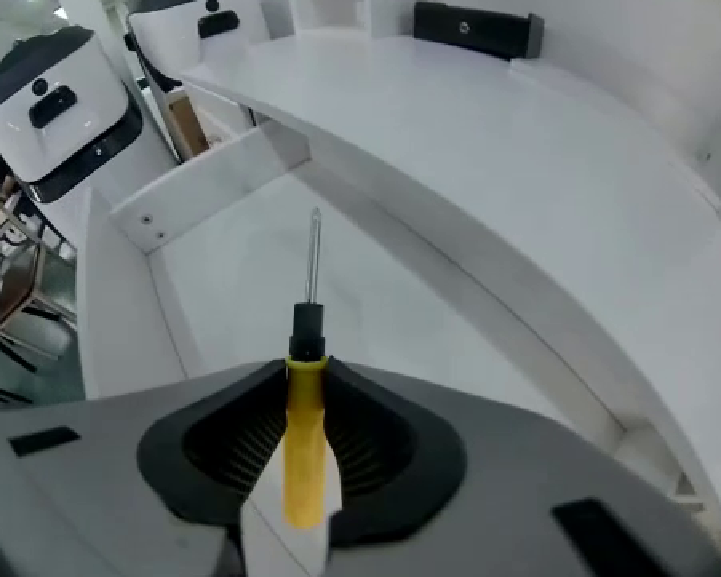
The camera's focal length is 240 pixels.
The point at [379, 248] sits 26.3 centimetres from the camera.
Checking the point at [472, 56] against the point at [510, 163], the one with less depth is the point at [510, 163].
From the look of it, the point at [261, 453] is 8.9 centimetres from the camera.
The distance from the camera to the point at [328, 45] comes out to 31.6 centimetres.
